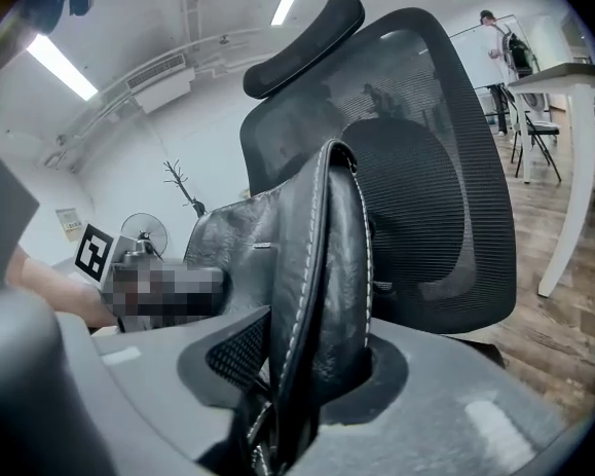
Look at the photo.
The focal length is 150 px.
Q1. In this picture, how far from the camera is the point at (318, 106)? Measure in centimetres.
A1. 23.6

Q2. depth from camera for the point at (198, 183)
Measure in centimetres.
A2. 222.1

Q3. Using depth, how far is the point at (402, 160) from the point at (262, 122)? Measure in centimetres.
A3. 34.7

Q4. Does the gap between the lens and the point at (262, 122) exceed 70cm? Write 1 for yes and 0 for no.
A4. 0

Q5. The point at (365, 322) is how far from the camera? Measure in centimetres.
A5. 7.0

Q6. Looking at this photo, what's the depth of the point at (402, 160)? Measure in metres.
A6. 0.162

